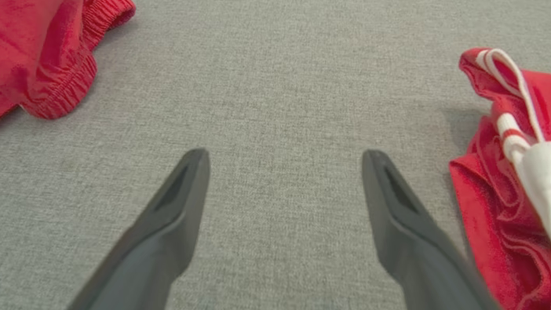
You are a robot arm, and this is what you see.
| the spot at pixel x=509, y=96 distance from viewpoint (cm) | 17.1 |
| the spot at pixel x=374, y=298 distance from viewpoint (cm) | 15.3 |
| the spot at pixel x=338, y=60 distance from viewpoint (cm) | 24.9 |
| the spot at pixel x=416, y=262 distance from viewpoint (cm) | 7.4 |
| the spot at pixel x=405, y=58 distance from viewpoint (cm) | 25.3 |
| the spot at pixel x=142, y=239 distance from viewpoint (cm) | 7.6 |
